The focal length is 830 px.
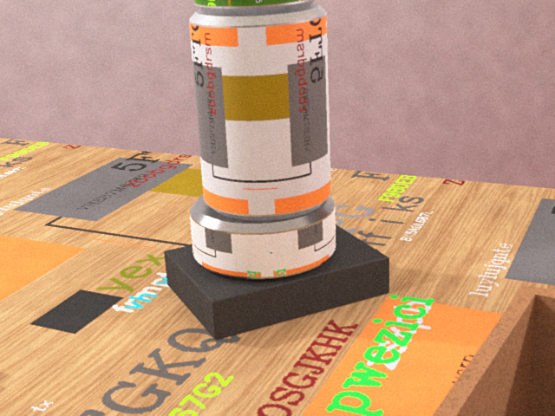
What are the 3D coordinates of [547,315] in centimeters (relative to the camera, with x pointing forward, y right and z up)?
(32.2, 10.4, -4.2)

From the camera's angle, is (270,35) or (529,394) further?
(270,35)

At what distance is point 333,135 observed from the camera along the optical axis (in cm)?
237.1

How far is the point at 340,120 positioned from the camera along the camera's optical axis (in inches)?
92.79

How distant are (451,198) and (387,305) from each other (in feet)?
0.613

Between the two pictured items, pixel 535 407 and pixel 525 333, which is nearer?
pixel 525 333

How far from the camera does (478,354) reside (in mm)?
282

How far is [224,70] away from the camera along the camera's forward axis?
0.425 m

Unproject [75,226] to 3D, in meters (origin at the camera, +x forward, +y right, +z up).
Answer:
(0.624, -0.153, -0.014)

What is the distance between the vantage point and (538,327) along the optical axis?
32.5 cm

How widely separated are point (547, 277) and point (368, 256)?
4.42 inches

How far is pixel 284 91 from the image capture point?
16.80 inches

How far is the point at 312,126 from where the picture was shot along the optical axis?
443 millimetres

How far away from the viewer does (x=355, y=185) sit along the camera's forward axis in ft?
2.235

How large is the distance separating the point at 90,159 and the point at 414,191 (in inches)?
12.42

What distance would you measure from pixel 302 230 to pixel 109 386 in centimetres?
13.1
